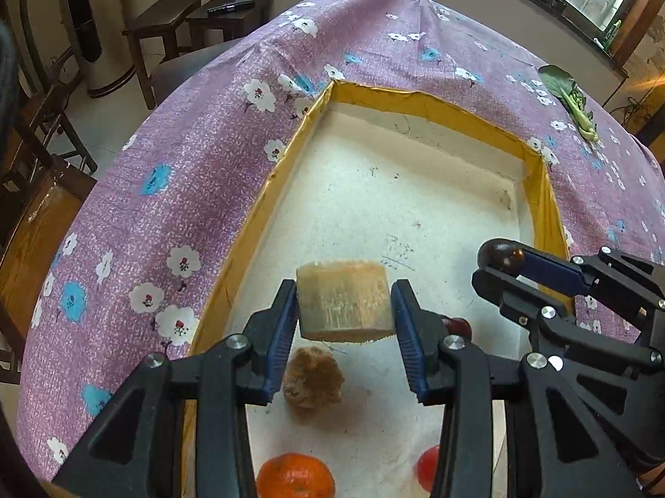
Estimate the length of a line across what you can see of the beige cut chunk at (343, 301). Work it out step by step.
Real size ≈ 3.3 cm
Opposite edges: (299, 305), (389, 298)
Size in pixels = √((389 − 299)² + (305 − 298)²) = 90 px
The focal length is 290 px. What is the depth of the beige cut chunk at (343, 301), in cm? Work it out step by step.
Depth = focal length × real size / size in pixels = 290 × 3.3 / 90 = 10.6 cm
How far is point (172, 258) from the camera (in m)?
0.129
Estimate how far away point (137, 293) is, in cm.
11.2
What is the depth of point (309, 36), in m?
0.216
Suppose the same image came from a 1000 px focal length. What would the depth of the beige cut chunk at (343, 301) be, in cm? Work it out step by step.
Depth = focal length × real size / size in pixels = 1000 × 3.3 / 90 = 36.7 cm
